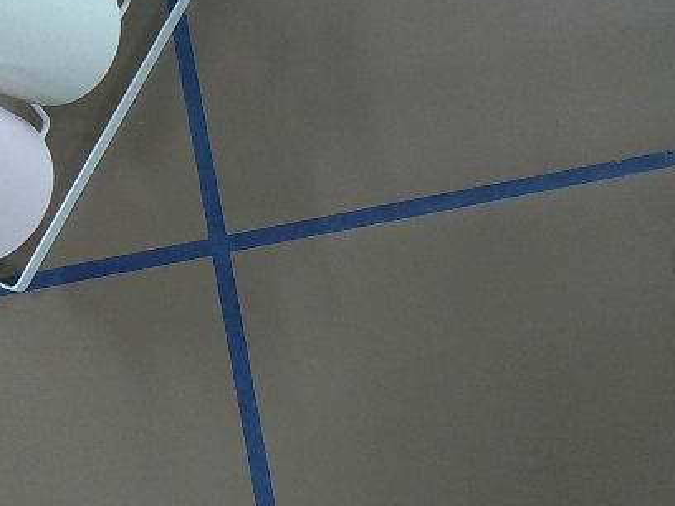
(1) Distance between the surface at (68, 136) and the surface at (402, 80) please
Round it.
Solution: About 8 in
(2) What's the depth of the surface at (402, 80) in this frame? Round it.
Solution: About 18 in
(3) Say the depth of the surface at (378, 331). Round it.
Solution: About 17 in
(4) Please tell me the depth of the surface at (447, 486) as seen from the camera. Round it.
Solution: About 17 in
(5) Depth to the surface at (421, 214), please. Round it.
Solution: About 17 in
